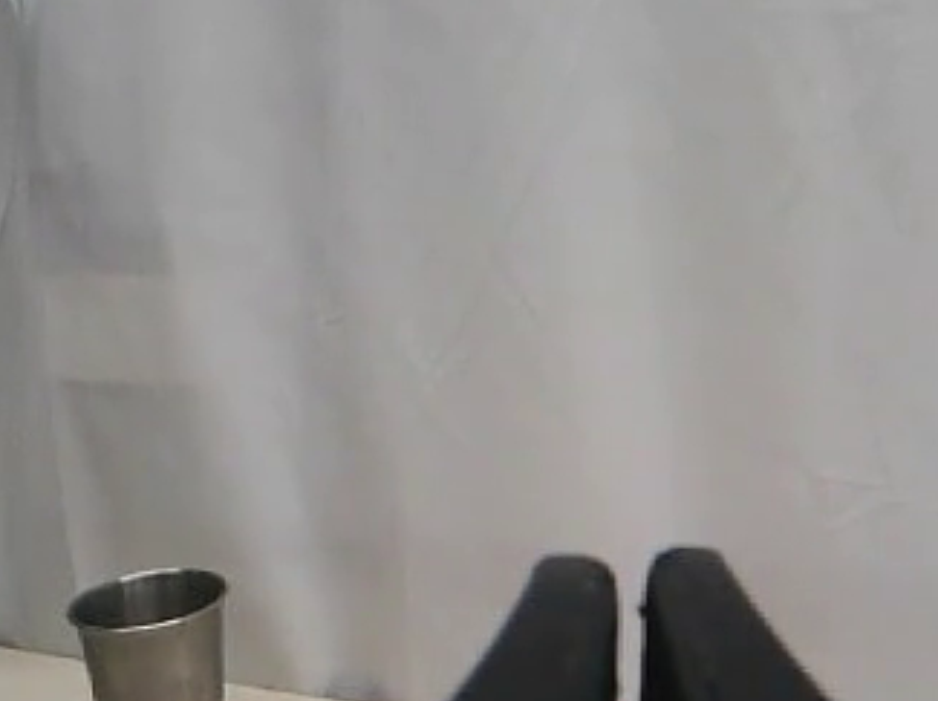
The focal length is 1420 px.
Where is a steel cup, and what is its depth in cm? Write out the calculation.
Position in the image: (154, 688)
Endpoints: (93, 695), (223, 695)
Span in the image = 223 - 93 = 130 px
Real span ≈ 7.3 cm
Distance = focal length * real span / span in the image = 1420 * 7.3 / 130 = 79.7 cm
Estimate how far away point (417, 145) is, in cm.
87.5
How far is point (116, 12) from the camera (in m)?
0.94
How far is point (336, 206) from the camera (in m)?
0.91
